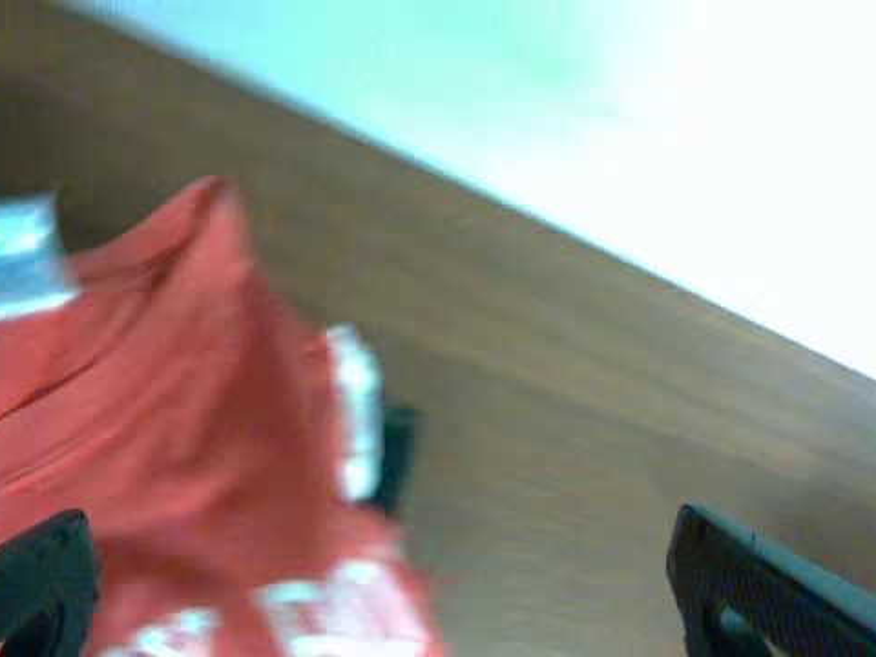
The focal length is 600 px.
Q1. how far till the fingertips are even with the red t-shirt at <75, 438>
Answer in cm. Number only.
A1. 9.5

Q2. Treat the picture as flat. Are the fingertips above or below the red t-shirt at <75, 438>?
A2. below

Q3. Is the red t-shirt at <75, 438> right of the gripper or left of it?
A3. left

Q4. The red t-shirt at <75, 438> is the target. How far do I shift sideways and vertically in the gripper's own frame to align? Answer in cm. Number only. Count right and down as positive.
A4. [-10.7, 5.1]

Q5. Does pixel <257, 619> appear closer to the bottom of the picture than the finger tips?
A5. yes

